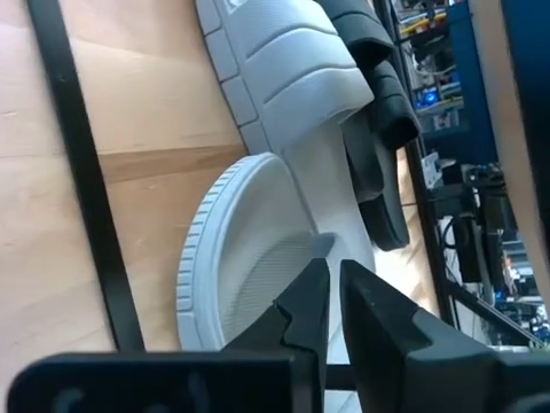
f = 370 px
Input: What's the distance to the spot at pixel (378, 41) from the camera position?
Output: 301 millimeters
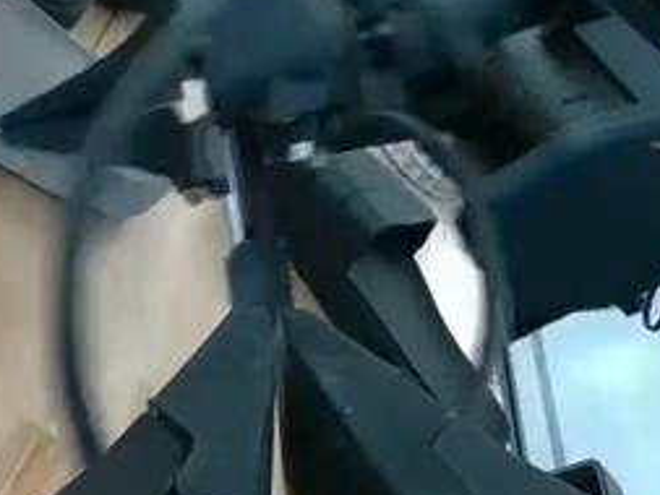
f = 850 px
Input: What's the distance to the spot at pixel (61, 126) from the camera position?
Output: 289 millimeters
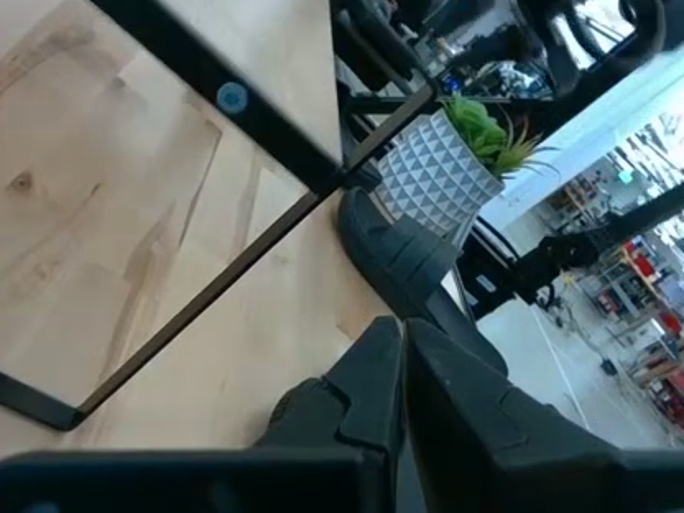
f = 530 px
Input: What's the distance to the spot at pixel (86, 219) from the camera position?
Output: 273 millimeters
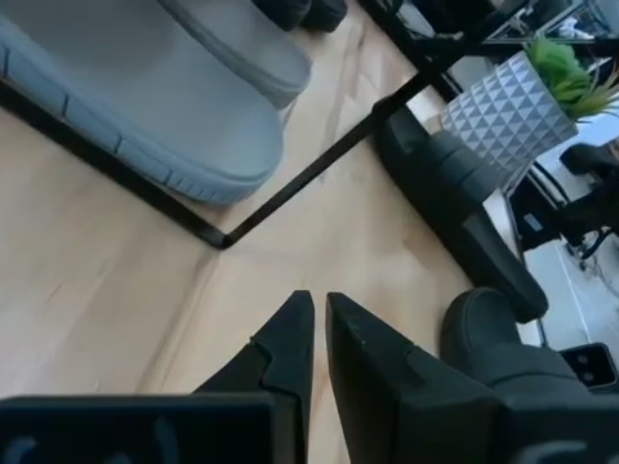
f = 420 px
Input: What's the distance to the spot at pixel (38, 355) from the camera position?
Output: 118 millimeters
